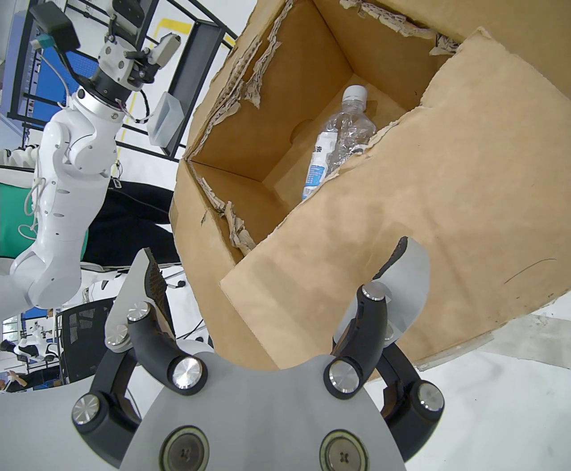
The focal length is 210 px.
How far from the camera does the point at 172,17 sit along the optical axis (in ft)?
6.11

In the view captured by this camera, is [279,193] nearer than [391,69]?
No

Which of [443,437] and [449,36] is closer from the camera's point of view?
[449,36]

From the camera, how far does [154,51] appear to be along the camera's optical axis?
290 millimetres

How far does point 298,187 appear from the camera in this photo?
0.36m

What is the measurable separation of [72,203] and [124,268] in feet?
1.37

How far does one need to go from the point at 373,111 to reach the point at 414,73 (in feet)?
0.38

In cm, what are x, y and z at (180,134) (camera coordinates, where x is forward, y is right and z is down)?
(114.1, -50.9, -49.5)

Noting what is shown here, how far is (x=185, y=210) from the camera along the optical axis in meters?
0.29

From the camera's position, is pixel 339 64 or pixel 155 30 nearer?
pixel 339 64

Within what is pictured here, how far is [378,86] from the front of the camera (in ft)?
0.87

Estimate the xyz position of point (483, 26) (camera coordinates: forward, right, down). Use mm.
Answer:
(98, 116, -111)

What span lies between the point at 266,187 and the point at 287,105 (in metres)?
0.14

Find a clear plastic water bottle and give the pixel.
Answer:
[339,134]

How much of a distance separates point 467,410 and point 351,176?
0.30 m

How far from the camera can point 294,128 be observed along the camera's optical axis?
334 mm

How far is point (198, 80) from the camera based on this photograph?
1107mm

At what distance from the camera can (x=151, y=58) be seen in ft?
0.96
